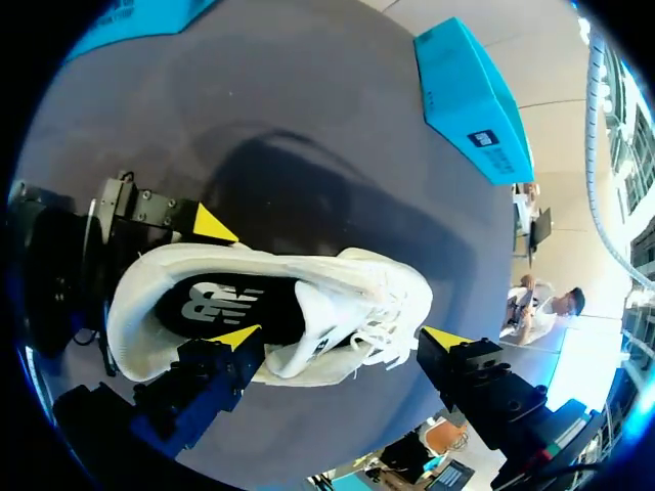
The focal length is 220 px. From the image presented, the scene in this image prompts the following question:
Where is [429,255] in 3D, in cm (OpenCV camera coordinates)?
(13.6, 0.5, 31.6)

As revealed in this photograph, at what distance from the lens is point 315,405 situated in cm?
21.9

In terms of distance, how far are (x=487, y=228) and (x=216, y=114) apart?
1.950 feet

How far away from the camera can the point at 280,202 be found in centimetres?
19.1

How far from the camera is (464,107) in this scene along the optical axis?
24.2 cm

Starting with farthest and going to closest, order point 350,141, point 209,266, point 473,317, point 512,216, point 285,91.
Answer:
point 512,216 > point 473,317 > point 350,141 > point 285,91 > point 209,266

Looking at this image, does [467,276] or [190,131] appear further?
[467,276]

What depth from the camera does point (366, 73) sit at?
0.238m

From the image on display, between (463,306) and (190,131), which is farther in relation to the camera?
(463,306)

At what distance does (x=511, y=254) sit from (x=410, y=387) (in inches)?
25.92

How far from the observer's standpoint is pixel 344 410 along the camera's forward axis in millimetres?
244

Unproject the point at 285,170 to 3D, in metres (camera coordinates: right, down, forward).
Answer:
(-0.054, -0.078, 0.191)

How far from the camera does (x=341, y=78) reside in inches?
8.49

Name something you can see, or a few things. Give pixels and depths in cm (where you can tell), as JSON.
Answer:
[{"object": "shoe", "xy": [338, 277]}, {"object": "black insole", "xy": [206, 301], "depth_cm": 12.5}]

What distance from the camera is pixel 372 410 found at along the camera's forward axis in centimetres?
27.4

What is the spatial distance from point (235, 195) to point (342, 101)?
17.2 cm

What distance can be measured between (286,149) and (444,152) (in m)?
0.301

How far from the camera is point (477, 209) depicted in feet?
1.386
